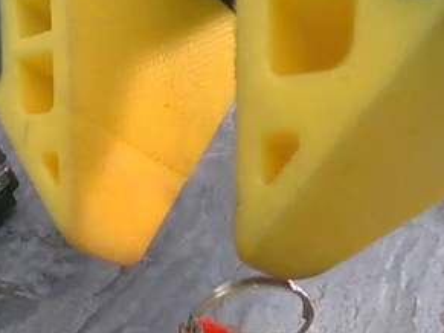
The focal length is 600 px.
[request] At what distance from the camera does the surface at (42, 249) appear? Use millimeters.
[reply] In this image, the depth of the surface at (42, 249) is roughly 395 mm.
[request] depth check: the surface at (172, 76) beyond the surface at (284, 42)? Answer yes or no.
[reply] Yes
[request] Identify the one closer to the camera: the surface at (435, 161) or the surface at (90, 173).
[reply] Comparing the surface at (435, 161) and the surface at (90, 173), the smaller distance from the camera belongs to the surface at (435, 161).
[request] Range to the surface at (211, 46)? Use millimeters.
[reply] Seen from the camera, the surface at (211, 46) lies at a depth of 116 mm.
